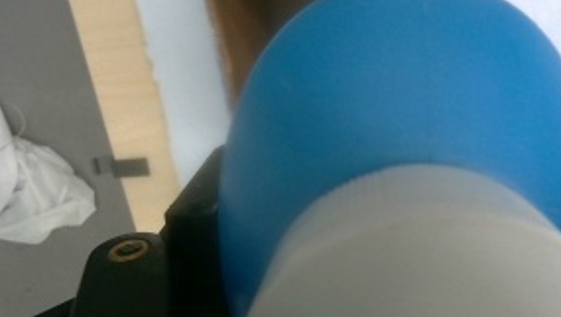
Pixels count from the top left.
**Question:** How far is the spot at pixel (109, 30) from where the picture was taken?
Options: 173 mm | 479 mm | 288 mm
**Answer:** 479 mm

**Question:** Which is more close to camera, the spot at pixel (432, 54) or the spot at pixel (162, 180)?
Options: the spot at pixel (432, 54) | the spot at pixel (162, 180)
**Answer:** the spot at pixel (432, 54)

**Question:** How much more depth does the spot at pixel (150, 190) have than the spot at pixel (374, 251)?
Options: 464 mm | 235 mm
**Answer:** 464 mm

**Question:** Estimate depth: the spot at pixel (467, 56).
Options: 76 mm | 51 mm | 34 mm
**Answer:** 76 mm

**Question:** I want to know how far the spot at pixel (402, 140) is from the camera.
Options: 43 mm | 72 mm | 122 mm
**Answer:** 72 mm

